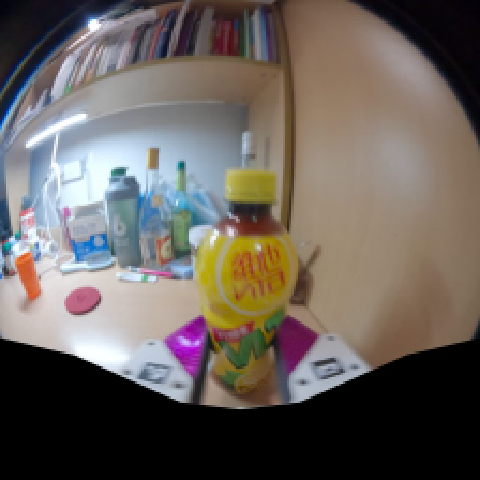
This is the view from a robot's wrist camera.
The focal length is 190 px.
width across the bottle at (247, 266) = 4.8 cm
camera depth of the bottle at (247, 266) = 8.1 cm
